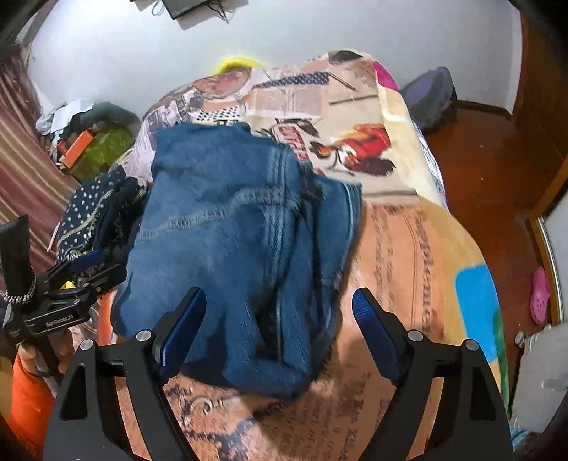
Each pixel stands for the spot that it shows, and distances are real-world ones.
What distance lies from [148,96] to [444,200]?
173.8 cm

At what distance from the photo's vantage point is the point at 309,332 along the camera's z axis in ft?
0.432

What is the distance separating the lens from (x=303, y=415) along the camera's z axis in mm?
116

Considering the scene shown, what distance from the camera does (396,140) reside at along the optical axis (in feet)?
1.203

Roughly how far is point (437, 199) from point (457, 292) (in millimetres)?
213

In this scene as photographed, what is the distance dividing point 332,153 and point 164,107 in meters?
0.523

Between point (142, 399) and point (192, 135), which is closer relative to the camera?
point (142, 399)

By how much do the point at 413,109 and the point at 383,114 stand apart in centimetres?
75.2

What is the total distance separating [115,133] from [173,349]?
6.001ft

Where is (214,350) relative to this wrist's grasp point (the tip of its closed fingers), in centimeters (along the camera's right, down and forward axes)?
(-4.0, 3.7, -0.8)

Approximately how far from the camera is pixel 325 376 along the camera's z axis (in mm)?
133

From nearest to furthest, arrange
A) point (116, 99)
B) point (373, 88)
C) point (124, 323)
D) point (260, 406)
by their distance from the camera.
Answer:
1. point (260, 406)
2. point (124, 323)
3. point (373, 88)
4. point (116, 99)

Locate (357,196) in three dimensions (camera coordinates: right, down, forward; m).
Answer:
(0.070, -0.034, 0.181)

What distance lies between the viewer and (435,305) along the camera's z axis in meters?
0.150

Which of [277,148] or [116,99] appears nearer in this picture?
[277,148]

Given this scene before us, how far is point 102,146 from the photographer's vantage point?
109.2 centimetres

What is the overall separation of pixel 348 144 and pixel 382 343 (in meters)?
0.383

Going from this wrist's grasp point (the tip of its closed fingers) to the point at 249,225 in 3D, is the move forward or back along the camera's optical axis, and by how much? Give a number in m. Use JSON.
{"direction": "forward", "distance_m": 0.040}

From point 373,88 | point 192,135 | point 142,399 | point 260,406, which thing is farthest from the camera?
point 373,88

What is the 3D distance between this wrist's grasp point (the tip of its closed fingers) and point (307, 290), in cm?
2.3

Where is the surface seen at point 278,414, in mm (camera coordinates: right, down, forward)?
(1, 128, 118)

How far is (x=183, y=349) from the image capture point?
7.8cm

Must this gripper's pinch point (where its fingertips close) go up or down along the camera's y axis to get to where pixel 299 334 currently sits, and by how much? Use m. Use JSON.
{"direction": "down", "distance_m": 0.026}

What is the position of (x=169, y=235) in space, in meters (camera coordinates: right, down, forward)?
(-0.111, 0.000, 0.208)

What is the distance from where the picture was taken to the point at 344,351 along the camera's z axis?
143 mm

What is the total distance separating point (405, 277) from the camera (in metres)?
0.165
